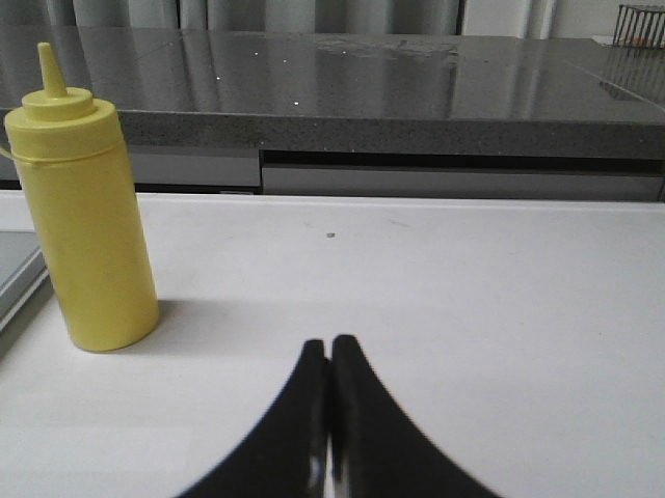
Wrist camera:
Query: How much do the fingers need to go left or right to get in line with the bottle at <65, 134>?
A) right: 15.0 centimeters
B) left: 15.0 centimeters
Result: B)
Query: From the wrist camera's point of view, how high or low is the bottle at <65, 134> relative to the gripper's aim?
A) up: 2.4 centimeters
B) down: 2.4 centimeters
Result: A)
Query: What's the remaining forward stroke to the bottle at <65, 134>?
A) 9.3 centimeters
B) 18.8 centimeters
Result: B)
